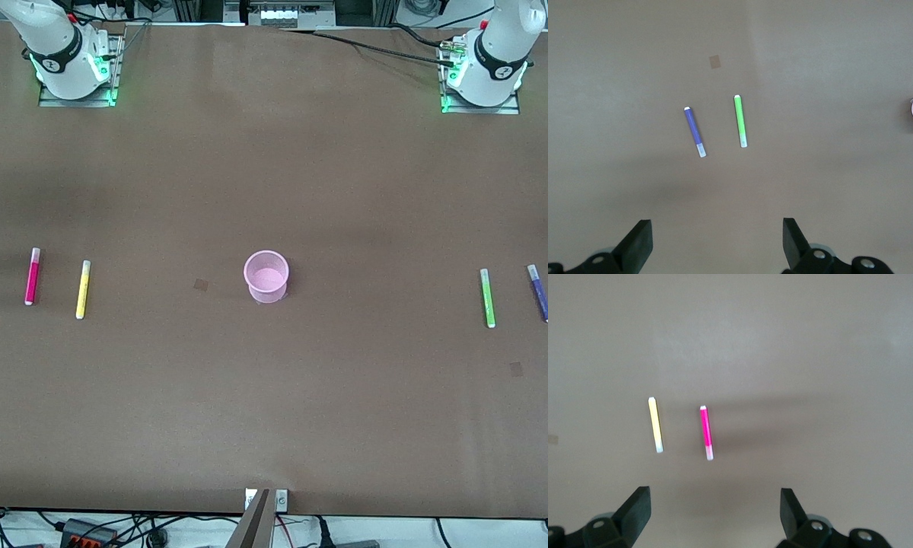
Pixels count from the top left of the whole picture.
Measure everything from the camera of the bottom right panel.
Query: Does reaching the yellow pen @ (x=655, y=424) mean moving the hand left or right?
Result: Left.
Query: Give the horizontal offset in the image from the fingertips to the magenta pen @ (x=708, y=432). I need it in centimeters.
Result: Left: 4.3 cm.
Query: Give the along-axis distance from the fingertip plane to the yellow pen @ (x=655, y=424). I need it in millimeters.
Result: 363 mm.
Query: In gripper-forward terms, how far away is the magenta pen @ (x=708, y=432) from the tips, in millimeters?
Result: 363 mm.
